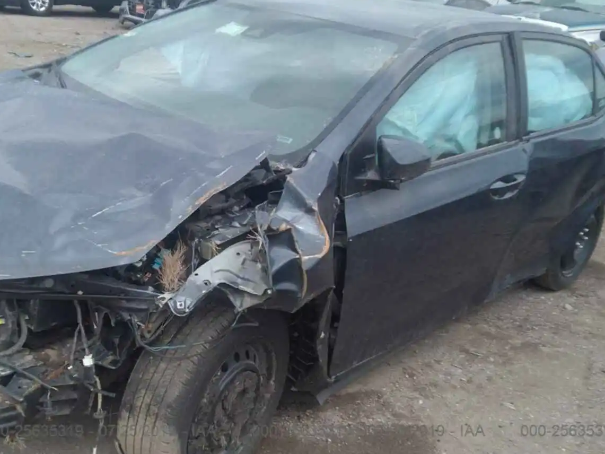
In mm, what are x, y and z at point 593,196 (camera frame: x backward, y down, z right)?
(-4507, -176, 1686)

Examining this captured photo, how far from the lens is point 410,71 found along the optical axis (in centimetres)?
310

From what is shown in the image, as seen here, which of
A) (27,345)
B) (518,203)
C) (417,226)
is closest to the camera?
(27,345)

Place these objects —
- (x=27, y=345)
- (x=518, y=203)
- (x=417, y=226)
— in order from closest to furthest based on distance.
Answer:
1. (x=27, y=345)
2. (x=417, y=226)
3. (x=518, y=203)

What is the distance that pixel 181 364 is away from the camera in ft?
7.97

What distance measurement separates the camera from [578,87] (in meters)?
4.35

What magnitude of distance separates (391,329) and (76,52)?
2250 mm

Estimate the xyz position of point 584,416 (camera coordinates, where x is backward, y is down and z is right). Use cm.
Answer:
(-375, 92, 137)

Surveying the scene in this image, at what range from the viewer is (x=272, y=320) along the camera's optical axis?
2.72m

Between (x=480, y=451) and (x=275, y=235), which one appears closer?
(x=275, y=235)

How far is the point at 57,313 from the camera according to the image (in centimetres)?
234

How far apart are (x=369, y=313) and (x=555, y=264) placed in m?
2.14

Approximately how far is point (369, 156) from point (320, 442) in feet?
4.04

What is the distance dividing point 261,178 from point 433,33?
3.93ft

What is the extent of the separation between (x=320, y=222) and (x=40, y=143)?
41.4 inches

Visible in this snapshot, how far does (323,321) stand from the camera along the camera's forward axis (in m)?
2.80

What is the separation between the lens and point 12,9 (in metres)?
15.8

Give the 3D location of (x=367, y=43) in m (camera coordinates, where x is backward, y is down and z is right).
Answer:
(-3.31, -0.80, 0.28)

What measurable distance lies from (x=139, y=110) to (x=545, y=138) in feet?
6.67

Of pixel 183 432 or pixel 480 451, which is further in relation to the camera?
pixel 480 451

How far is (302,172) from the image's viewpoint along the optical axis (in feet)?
8.60

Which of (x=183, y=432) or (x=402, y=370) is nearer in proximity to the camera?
(x=183, y=432)

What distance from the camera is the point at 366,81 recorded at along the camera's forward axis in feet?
10.0
